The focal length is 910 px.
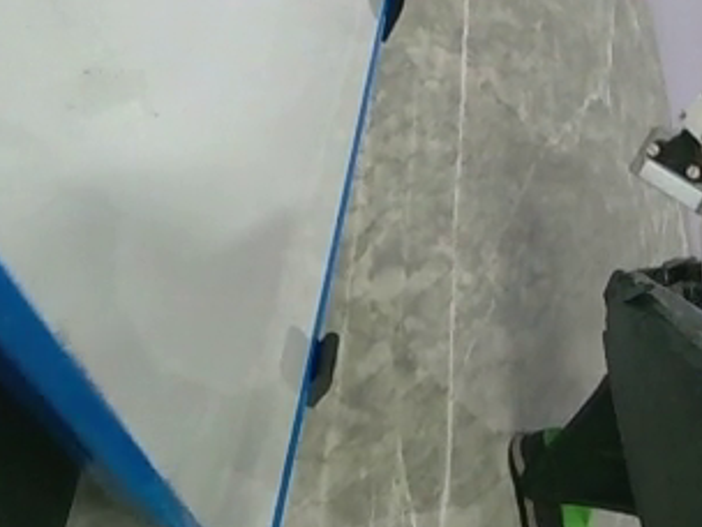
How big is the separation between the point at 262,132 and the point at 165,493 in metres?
0.067

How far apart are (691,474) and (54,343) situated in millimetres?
74

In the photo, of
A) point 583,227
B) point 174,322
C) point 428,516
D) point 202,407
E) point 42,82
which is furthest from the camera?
point 583,227

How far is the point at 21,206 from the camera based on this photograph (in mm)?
80

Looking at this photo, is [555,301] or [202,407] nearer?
[202,407]

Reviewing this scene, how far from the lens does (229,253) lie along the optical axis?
6.20 inches

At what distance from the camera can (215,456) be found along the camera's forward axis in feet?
0.554

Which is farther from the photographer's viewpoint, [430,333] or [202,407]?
[430,333]

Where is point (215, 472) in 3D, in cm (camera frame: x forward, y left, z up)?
(17.0, 2.5, -3.8)

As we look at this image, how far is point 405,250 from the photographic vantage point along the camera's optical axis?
37.3cm

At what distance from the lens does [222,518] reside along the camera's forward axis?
0.593 feet

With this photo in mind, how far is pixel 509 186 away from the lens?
0.468 metres

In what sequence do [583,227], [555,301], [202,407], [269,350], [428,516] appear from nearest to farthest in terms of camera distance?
[202,407], [269,350], [428,516], [555,301], [583,227]

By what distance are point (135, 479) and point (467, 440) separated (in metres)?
0.286

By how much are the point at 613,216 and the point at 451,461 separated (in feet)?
0.935

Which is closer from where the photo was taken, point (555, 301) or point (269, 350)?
point (269, 350)

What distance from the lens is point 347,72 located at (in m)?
0.263

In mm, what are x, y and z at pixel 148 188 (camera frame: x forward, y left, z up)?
(112, 25, 9)

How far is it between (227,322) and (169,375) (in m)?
0.030

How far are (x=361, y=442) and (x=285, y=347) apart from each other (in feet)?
0.379

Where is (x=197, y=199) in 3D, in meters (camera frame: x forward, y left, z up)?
(0.134, 0.022, 0.009)

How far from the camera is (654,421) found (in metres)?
0.123

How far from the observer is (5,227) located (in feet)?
0.254
